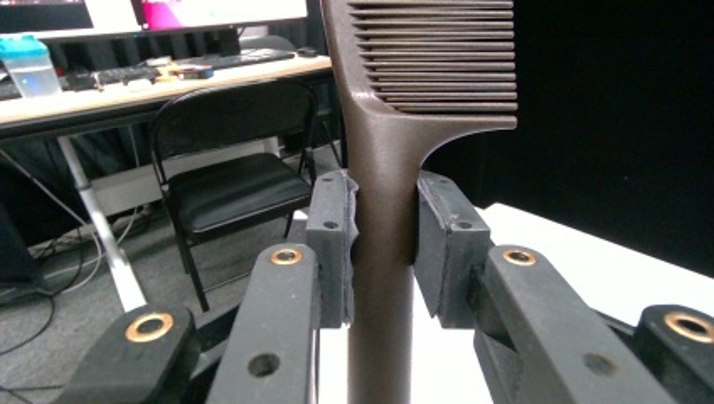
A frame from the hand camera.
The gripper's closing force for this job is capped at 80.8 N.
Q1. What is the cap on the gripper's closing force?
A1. 80.8 N

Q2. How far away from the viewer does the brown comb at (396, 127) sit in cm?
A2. 9.5 cm

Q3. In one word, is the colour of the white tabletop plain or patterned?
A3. Plain

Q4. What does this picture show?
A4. A robotic gripper holds a brown comb by its handle over a white surface, with a black folding chair and a cluttered desk in the background.

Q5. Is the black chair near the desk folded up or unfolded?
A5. The chair is unfolded.

